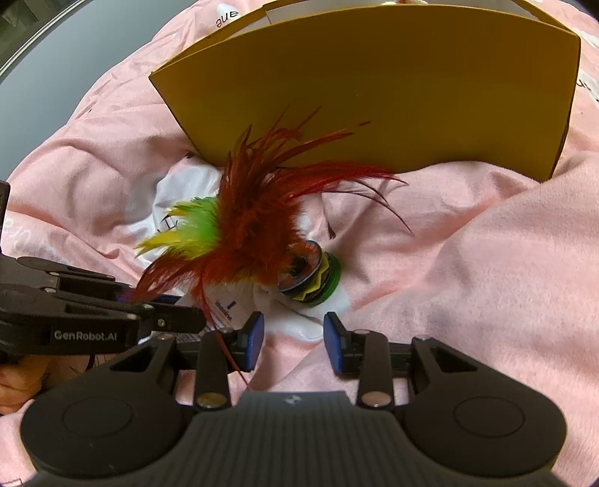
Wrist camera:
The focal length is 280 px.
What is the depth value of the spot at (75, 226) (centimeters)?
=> 21
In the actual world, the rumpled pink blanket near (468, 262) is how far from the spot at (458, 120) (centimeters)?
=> 8
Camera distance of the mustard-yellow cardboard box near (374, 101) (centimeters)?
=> 14
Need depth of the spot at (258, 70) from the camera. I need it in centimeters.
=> 15
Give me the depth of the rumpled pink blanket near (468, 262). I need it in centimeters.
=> 10
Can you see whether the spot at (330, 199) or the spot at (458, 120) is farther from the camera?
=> spot at (330, 199)
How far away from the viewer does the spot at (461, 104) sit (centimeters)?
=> 11
